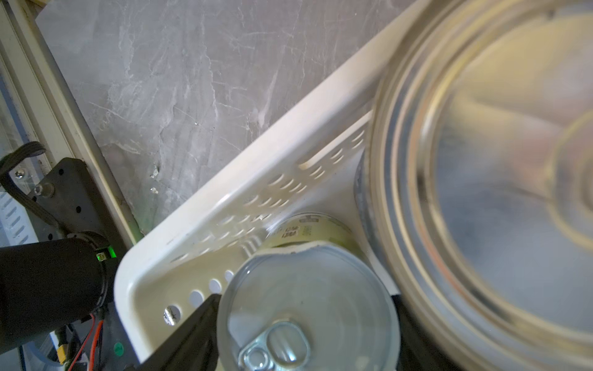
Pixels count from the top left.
Input: What distance lies between the white perforated basket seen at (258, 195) and the tips of the gripper in centimetres?
Output: 5.1 cm
